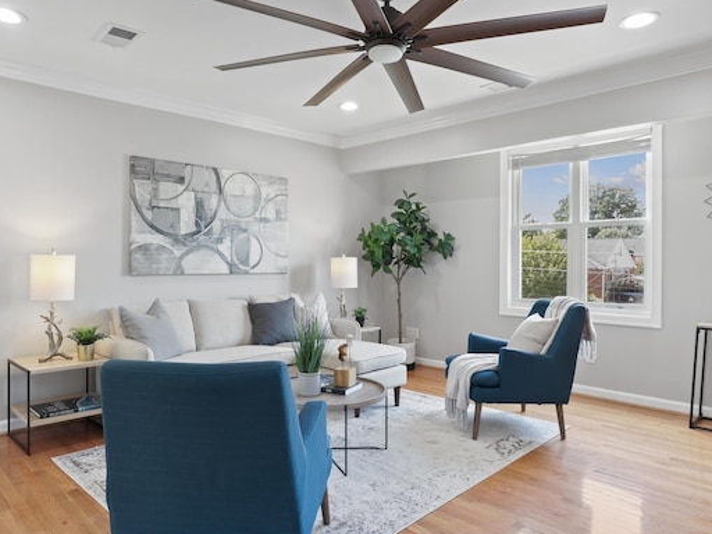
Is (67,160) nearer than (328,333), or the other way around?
(67,160)

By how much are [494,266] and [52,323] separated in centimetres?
413

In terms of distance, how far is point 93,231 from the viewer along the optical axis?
155 inches

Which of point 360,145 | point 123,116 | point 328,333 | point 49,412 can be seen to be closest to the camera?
point 49,412

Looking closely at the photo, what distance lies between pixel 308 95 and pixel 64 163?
6.59 ft

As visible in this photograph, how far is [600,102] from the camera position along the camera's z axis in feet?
13.4

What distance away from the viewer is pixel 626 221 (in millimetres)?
4691

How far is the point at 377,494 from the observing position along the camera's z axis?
8.80 ft

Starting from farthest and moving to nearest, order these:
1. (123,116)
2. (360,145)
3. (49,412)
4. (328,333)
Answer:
(360,145) → (328,333) → (123,116) → (49,412)

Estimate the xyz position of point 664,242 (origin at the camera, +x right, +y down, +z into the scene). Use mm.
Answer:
(2528, -198, 4388)

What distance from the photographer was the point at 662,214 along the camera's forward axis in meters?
4.39

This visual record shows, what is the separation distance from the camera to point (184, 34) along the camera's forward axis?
3113 mm

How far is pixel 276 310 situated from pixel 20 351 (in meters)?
1.99

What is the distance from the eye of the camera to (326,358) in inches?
165

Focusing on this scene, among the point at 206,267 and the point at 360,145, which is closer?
the point at 206,267

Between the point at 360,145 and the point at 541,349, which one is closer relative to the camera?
the point at 541,349

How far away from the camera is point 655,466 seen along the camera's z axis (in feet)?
10.4

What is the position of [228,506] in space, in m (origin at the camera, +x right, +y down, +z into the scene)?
(-0.42, 0.79, 1.64)

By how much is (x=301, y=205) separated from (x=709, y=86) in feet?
11.7

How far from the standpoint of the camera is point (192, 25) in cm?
300

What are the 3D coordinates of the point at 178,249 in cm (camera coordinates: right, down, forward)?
(-157, -15, 442)

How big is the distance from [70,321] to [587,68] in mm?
4297

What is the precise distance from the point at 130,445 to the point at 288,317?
2987 mm
